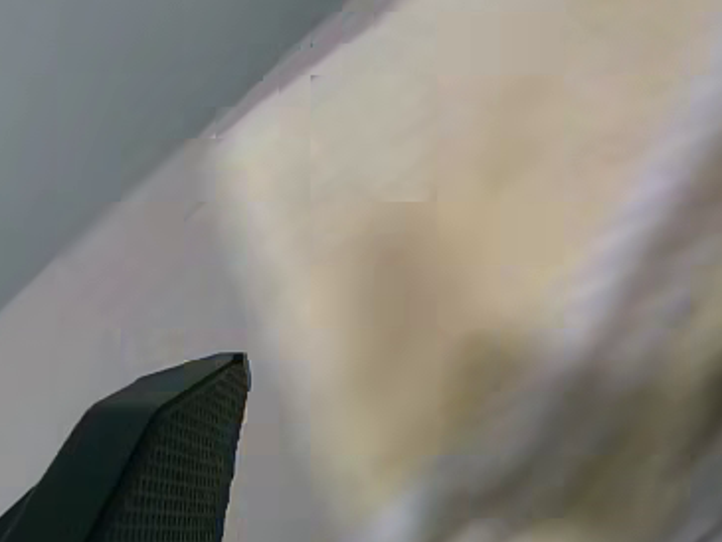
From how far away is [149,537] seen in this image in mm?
71

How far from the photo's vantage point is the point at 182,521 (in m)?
0.081

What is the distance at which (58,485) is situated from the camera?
68mm

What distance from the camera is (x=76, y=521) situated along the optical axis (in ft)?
0.210
